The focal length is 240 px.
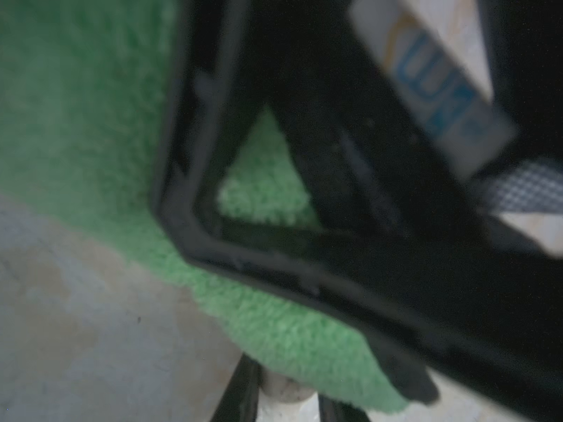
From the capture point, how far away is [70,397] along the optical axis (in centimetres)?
7.9

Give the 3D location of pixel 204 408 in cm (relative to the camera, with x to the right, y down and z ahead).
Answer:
(-3.0, 7.3, 8.9)

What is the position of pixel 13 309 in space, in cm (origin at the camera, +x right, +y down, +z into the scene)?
(-8.8, 3.0, 7.5)

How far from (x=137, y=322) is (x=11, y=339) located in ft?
0.120

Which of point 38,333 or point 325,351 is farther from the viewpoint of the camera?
point 38,333

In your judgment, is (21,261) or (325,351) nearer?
(325,351)

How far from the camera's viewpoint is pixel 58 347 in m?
0.078

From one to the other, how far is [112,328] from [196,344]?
0.030 meters

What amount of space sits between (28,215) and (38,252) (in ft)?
0.039

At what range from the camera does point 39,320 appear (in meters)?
0.077

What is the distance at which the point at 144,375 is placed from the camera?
0.085 m

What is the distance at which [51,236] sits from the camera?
3.12 inches

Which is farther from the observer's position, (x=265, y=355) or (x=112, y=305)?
(x=112, y=305)

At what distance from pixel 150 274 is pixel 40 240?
35mm

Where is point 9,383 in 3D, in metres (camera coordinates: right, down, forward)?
(-0.089, 0.052, 0.074)

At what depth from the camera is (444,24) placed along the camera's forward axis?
0.125 metres

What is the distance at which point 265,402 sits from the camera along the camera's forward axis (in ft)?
0.268

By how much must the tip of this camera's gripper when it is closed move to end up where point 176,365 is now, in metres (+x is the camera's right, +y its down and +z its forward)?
(-0.041, 0.001, -0.005)

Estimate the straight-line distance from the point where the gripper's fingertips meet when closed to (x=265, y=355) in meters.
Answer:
0.039

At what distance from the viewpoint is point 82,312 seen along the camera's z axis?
0.265 ft

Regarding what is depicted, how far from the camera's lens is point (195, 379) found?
8.9cm

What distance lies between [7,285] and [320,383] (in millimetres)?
101

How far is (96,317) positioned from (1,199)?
0.152ft
